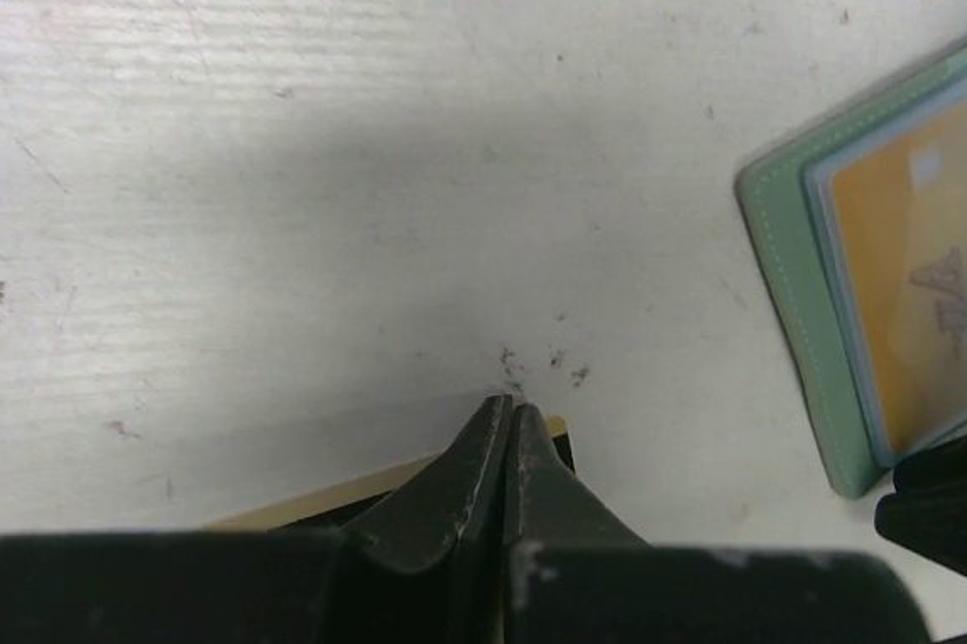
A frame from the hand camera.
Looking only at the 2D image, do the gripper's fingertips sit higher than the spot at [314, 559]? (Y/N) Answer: Y.
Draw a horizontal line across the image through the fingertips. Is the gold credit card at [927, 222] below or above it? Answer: Above.
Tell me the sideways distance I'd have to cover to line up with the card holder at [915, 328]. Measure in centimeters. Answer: right 10.5
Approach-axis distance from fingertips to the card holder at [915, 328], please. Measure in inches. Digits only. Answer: 1.3
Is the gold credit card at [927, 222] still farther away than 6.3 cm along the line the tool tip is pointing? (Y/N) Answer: N.
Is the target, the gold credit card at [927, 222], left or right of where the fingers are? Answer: right
